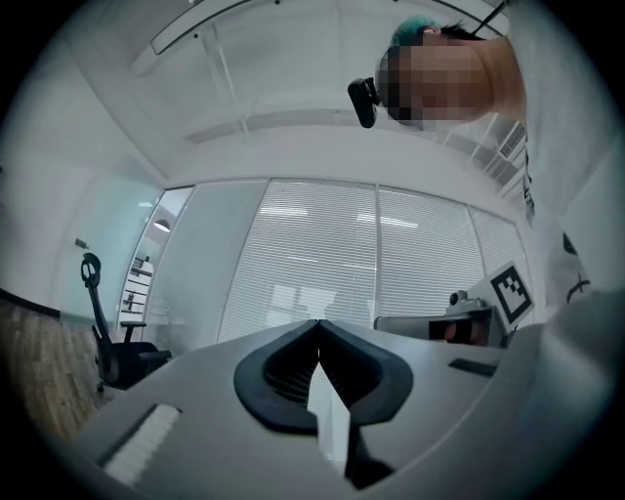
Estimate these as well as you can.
Report the depth value at the spot at 367,232. (Unit: m) Answer in JSON.
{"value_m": 1.150}

Which has the larger distance to the camera, the spot at 336,160 or the spot at 306,309? Answer in JSON.
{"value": "spot at 336,160"}

From the viewpoint of this shot, is the spot at 435,289 under 2 m away? Answer in JSON.
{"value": true}

Now determine: the spot at 205,176 or the spot at 270,271, which is farther from the camera? Answer in JSON.
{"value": "spot at 205,176"}

How much distance separates the camera from the spot at 198,194 in m? Answer in JSON.
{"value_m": 1.530}

For the log: distance between the spot at 198,194 and the spot at 205,176 in m? Answer in JSON.
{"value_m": 0.323}

Between the spot at 435,289 and the spot at 270,271, how far is it in m? Answer in JSON.
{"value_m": 1.275}

